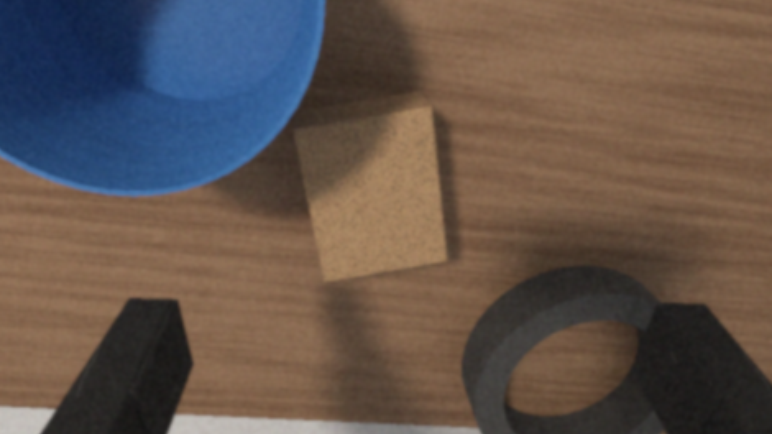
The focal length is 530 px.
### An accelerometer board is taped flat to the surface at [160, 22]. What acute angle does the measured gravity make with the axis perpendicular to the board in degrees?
0

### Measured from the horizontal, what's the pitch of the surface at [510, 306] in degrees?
90

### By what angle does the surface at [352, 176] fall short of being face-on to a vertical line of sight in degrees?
0

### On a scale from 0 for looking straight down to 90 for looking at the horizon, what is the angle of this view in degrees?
25

